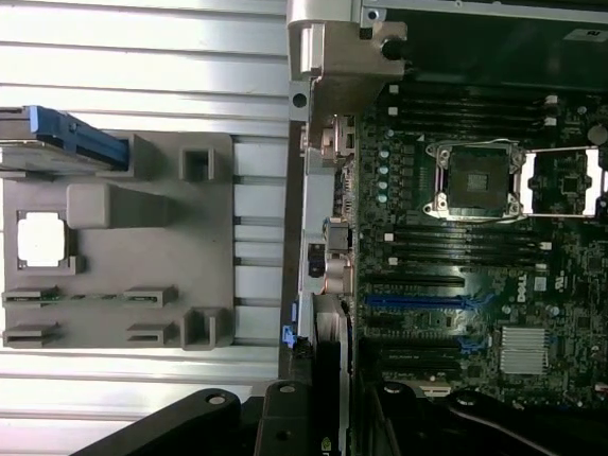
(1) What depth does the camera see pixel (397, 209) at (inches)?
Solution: 15.5
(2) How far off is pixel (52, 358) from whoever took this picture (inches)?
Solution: 16.3
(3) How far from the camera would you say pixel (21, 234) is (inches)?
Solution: 15.3
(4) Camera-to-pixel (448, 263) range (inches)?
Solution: 15.5
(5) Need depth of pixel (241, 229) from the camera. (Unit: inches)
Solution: 16.2
